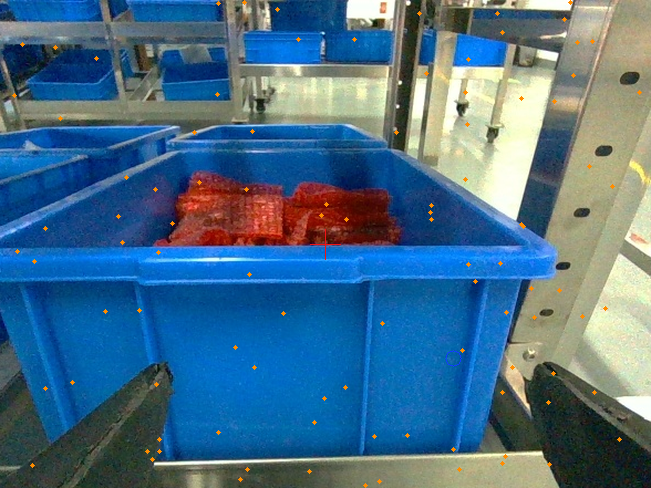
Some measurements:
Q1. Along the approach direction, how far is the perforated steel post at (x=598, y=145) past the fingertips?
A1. Still 24.7 cm.

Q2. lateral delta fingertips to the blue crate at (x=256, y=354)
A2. Probably 4.2 cm to the left.

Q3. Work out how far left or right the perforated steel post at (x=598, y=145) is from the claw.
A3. 19.7 cm to the right, more or less.

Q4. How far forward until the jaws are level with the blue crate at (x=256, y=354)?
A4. Estimated 13.3 cm.

